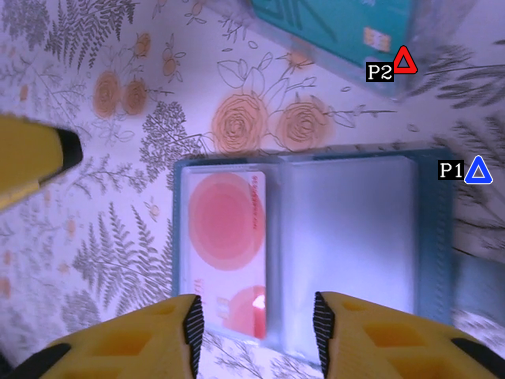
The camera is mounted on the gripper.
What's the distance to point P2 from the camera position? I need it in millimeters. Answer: 112
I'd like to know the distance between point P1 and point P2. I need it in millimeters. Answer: 51
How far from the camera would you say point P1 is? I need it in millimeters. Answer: 118
